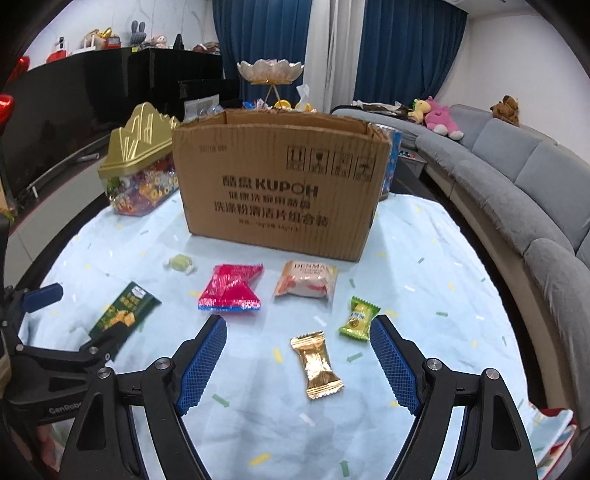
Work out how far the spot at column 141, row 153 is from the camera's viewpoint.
It's 0.285 meters away.
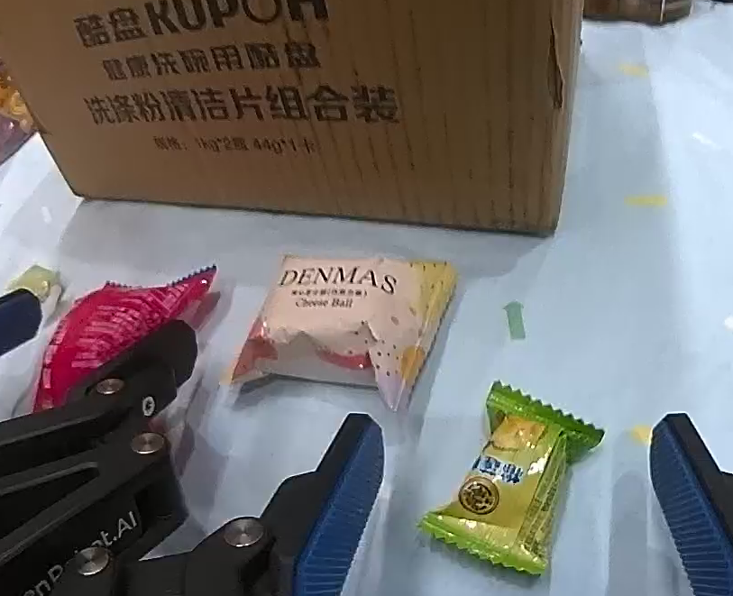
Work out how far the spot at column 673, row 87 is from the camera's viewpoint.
It's 0.221 meters away.
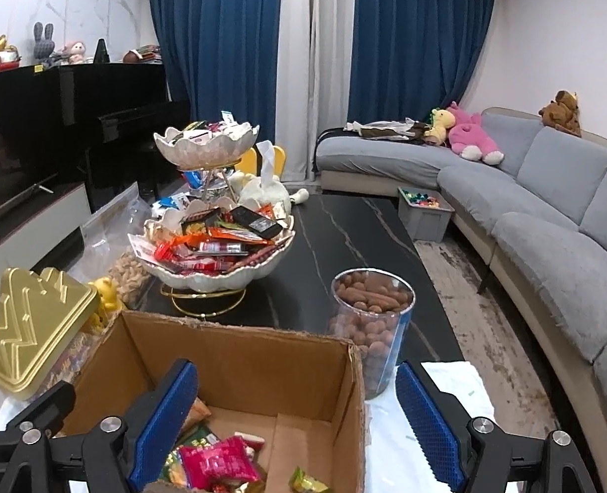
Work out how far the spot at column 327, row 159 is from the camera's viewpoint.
It's 1.792 meters away.
